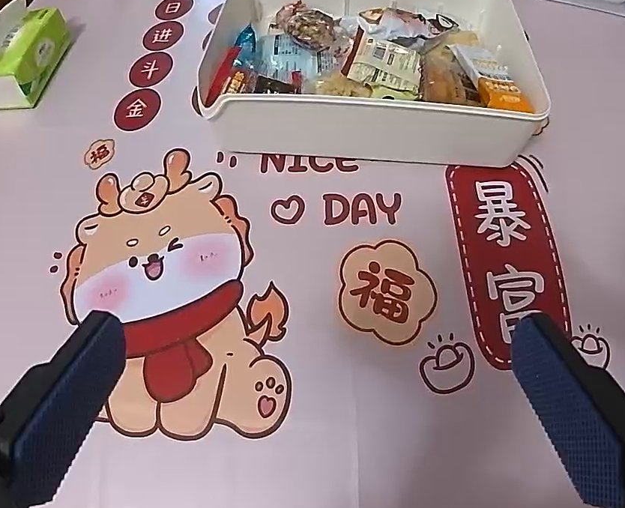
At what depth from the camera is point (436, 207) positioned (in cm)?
40.4

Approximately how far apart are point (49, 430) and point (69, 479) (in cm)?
30.5

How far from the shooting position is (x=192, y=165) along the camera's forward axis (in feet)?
1.41

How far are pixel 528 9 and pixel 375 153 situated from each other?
0.39 metres

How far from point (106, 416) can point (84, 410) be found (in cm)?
27.9

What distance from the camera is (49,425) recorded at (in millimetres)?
75

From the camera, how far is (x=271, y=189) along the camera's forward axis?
415 millimetres

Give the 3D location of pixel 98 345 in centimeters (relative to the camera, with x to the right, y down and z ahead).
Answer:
(-4.9, 2.2, 9.7)

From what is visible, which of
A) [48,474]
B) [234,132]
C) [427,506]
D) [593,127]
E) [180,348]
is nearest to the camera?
[48,474]

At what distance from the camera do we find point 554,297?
36.2 cm

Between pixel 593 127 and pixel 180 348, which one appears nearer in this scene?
pixel 180 348

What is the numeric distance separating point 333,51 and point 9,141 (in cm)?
39.5

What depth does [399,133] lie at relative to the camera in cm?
38.3

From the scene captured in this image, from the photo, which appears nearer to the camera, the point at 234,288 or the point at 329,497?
the point at 329,497

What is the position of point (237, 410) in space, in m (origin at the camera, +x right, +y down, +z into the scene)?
(-0.055, 0.119, 0.330)

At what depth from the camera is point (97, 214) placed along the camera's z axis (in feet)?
1.33

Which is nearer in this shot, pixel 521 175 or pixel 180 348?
pixel 180 348

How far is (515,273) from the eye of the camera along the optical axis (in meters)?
0.37

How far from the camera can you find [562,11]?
1.800ft

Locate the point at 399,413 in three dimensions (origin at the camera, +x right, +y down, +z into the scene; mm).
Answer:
(64, 121, 328)

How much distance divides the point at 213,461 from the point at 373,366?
14.0 cm

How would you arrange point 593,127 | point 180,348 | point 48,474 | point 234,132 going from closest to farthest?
point 48,474 < point 180,348 < point 234,132 < point 593,127

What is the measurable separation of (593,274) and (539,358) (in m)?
0.34
